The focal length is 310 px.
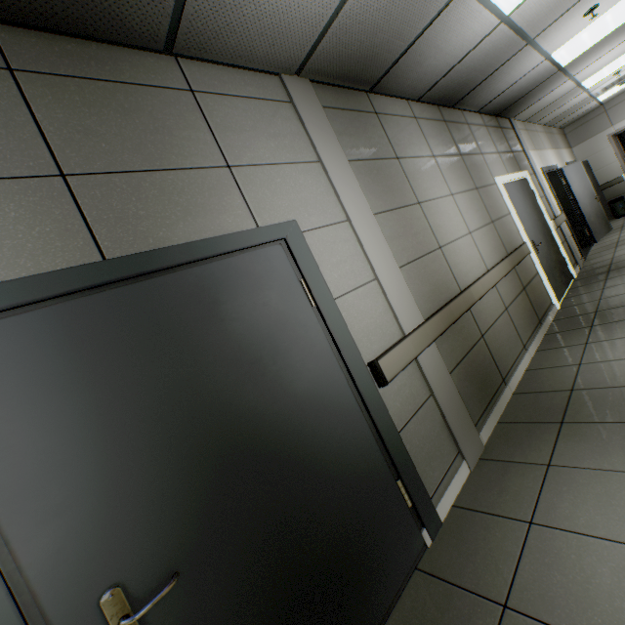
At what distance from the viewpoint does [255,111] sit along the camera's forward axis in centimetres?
209

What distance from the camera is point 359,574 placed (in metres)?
1.60

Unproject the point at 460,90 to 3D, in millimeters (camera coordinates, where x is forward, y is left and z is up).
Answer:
(3949, -1870, 2808)

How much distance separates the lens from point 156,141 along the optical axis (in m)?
1.61

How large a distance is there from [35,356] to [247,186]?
1.34 m

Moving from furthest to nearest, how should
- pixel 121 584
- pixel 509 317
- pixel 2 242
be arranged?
pixel 509 317 > pixel 2 242 > pixel 121 584

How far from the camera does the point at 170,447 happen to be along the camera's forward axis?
126 centimetres

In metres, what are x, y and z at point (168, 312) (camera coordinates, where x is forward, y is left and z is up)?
(1.40, 0.65, 0.00)

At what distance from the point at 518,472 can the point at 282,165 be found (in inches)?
104

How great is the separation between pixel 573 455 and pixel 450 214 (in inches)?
96.9

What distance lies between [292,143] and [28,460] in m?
2.22

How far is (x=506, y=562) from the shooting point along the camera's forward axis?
1629 millimetres

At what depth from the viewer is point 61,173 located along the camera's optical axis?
131 cm

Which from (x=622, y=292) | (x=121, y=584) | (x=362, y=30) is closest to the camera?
(x=121, y=584)

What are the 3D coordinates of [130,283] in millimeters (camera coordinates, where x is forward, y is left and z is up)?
(1341, 781, 124)

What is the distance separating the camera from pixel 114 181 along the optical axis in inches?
56.4

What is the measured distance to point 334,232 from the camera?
223 centimetres

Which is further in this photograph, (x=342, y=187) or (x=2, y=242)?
(x=342, y=187)

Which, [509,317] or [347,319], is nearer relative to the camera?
[347,319]

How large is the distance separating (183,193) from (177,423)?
1.13 metres

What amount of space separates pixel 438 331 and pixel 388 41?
7.78 ft

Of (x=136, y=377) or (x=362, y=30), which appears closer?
(x=136, y=377)

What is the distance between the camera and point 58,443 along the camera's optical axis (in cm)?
107
